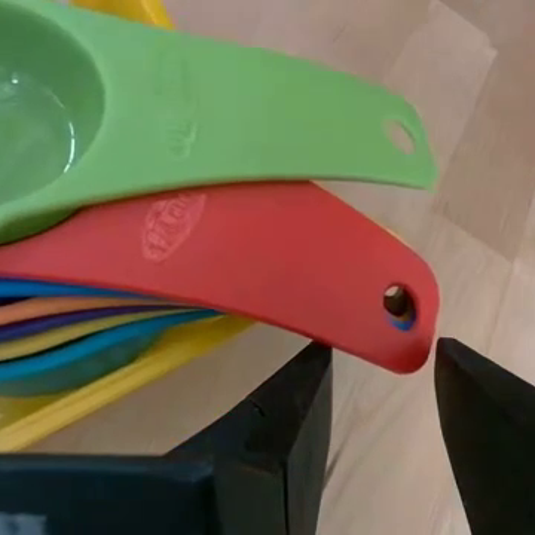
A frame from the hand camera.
sideways offset the small green plastic measuring cup at 46,109 vs gripper
In millimetres, please. -> 65 millimetres left
